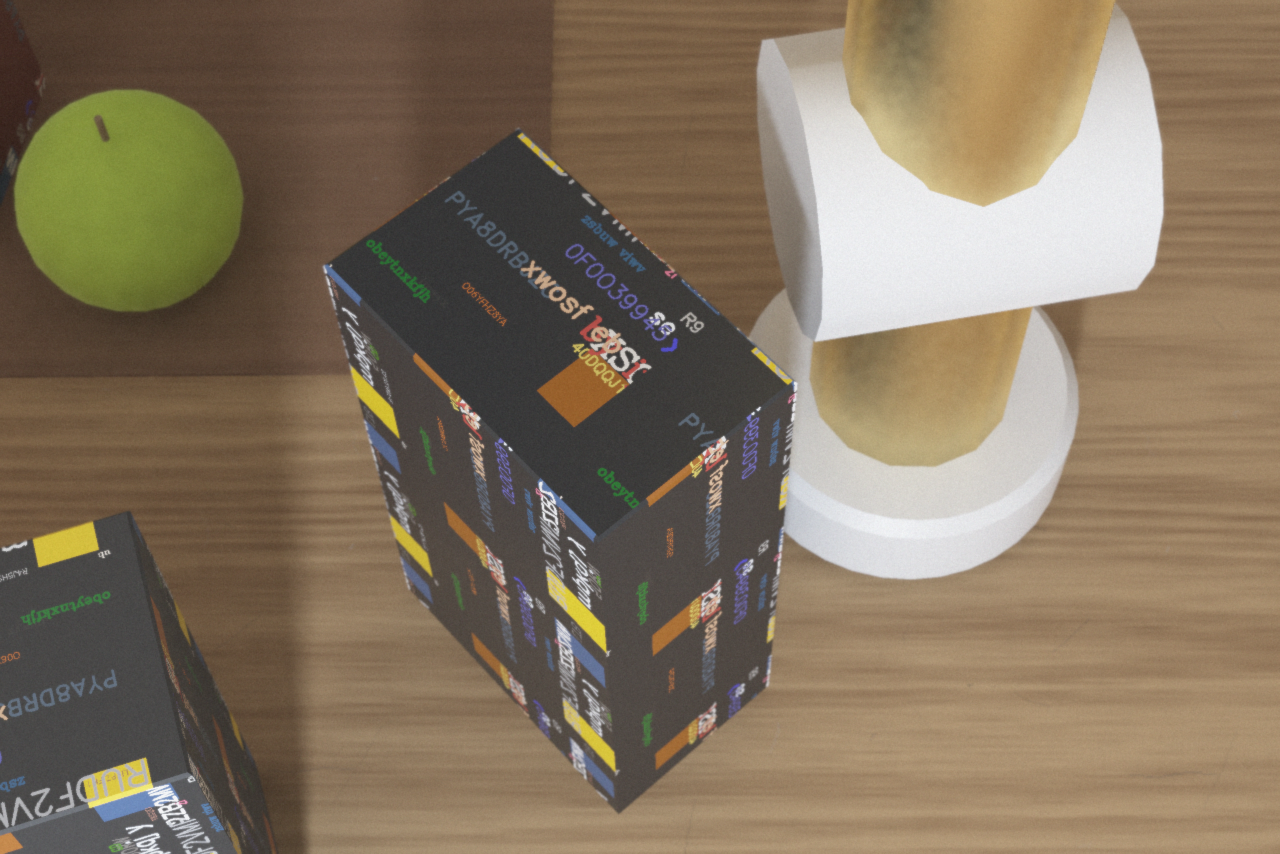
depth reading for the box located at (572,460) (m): 0.458
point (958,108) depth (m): 0.471
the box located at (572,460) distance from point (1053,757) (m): 0.220
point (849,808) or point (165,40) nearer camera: point (849,808)
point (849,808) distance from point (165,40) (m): 0.364
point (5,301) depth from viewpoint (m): 0.690
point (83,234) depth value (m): 0.638
